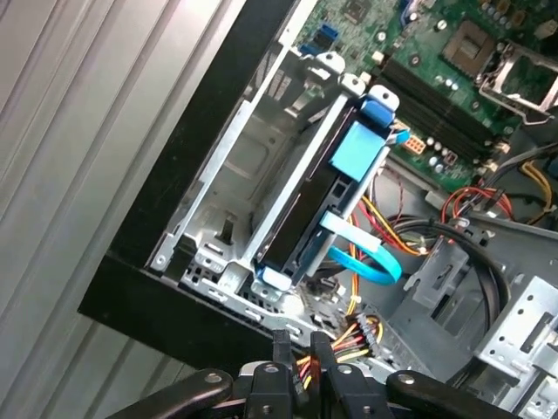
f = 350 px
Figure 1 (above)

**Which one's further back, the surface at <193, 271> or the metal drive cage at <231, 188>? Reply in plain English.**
Of the two, the surface at <193, 271> and the metal drive cage at <231, 188>, the farther is the metal drive cage at <231, 188>.

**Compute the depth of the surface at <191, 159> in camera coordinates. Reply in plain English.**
Looking through the camera, the surface at <191, 159> is about 16.3 cm away.

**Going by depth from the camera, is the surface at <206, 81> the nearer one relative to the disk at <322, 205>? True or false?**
true

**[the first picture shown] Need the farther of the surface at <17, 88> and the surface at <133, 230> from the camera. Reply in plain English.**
Between the surface at <17, 88> and the surface at <133, 230>, the more distant from the lens is the surface at <17, 88>.

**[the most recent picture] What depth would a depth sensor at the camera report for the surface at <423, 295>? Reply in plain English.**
Measured from the camera, the surface at <423, 295> is 31.4 cm away.

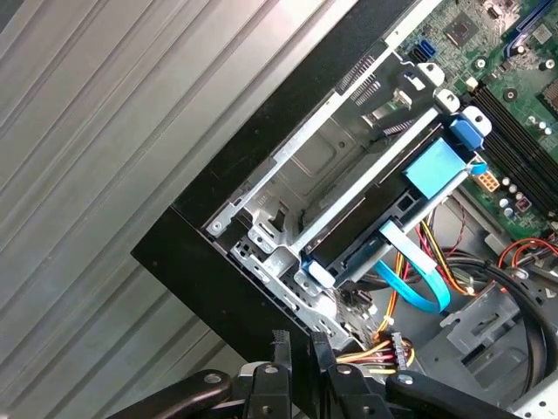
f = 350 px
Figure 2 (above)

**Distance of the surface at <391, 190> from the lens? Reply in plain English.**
The distance from the camera to the surface at <391, 190> is 18.8 cm.

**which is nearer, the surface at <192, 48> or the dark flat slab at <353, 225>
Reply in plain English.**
Comparing the surface at <192, 48> and the dark flat slab at <353, 225>, the smaller distance from the camera belongs to the dark flat slab at <353, 225>.

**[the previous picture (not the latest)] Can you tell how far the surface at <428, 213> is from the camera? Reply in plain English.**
The surface at <428, 213> has a depth from the camera of 36.2 cm.

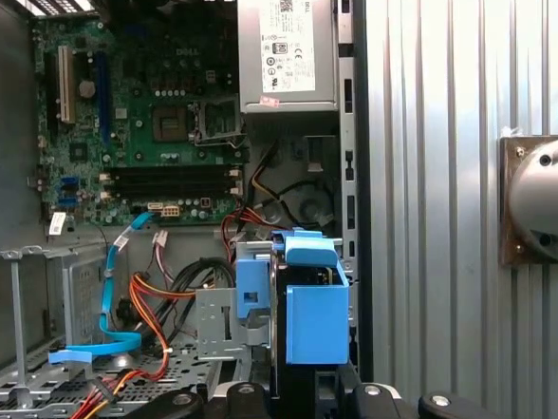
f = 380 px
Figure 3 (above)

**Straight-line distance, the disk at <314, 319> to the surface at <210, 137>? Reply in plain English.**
As the crow flies, the disk at <314, 319> to the surface at <210, 137> is 35.6 cm.

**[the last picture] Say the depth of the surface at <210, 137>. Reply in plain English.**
As far as I can tell, the surface at <210, 137> is 43.9 cm from the camera.

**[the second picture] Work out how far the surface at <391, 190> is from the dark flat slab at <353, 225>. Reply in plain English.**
The estimated distance from the dark flat slab at <353, 225> to the surface at <391, 190> is 2.8 cm.

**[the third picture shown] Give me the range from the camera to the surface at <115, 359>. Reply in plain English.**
Relative to the camera, the surface at <115, 359> sits at a depth of 39.8 cm.

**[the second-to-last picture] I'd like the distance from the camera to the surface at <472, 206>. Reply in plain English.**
The surface at <472, 206> lies at roughly 33.0 cm from the camera.

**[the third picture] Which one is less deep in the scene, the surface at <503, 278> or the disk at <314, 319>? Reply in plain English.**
Of the surface at <503, 278> and the disk at <314, 319>, the camera is closer to the disk at <314, 319>.

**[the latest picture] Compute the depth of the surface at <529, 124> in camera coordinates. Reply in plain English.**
The surface at <529, 124> has a depth from the camera of 47.2 cm.

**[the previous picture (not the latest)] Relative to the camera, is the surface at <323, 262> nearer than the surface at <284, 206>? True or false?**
true

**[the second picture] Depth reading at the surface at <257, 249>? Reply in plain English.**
From where the picture was taken, the surface at <257, 249> is about 19.4 cm away.

